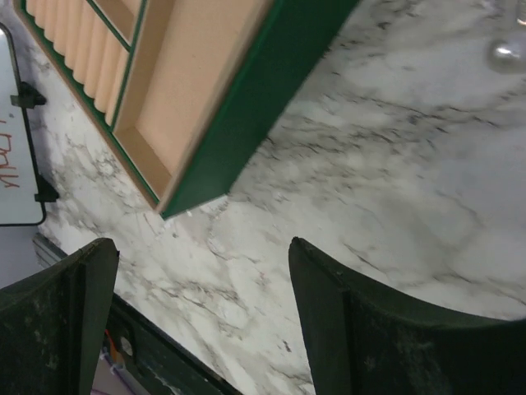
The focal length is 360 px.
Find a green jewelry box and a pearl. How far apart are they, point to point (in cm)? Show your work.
Green jewelry box: at (184, 70), depth ≈ 19.7 cm
Pearl: at (515, 51), depth ≈ 12.8 cm
Gap in the image plane ≈ 12.7 cm
Depth gap = 19.7 - 12.8 = 6.9 cm
Distance = √(gap in the image plane² + depth gap²) = √(12.7² + 6.9²) = 14.5 cm
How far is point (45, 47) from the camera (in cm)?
28.6
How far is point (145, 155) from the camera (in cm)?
23.9
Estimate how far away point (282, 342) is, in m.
0.274
